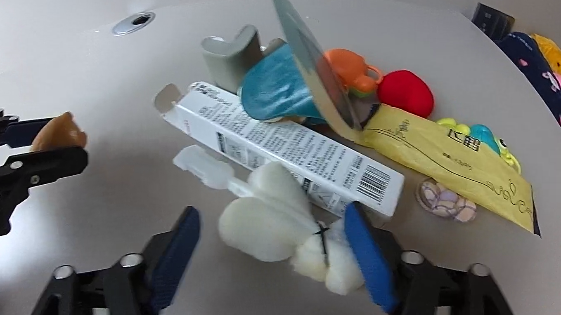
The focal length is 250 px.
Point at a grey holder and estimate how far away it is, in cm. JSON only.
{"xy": [230, 61], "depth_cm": 13.7}
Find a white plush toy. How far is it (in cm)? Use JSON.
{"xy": [267, 226], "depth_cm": 10.9}
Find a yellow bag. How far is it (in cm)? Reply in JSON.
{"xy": [449, 156], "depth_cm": 12.4}
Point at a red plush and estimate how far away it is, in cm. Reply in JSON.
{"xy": [405, 92], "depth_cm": 17.0}
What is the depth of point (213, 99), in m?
0.154
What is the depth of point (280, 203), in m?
0.117
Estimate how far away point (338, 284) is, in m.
0.096
